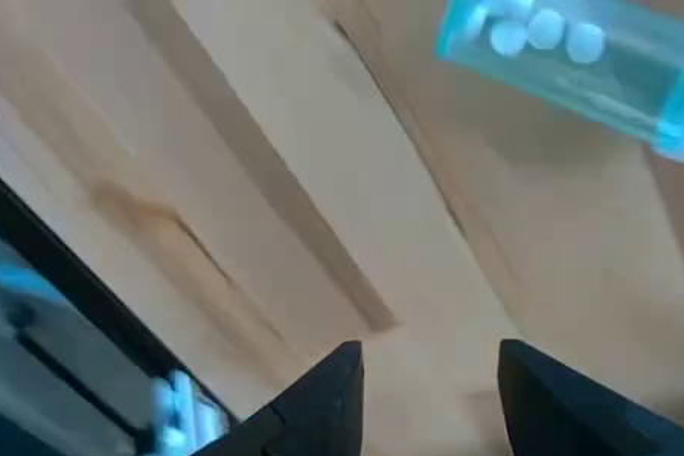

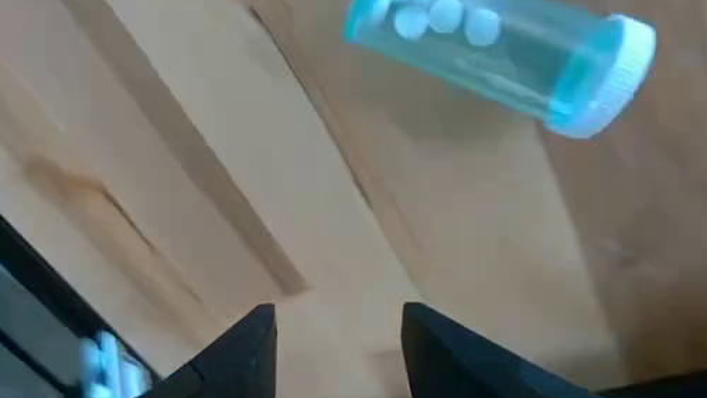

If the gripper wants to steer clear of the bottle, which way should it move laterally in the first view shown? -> left
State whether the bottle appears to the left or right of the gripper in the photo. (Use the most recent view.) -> right
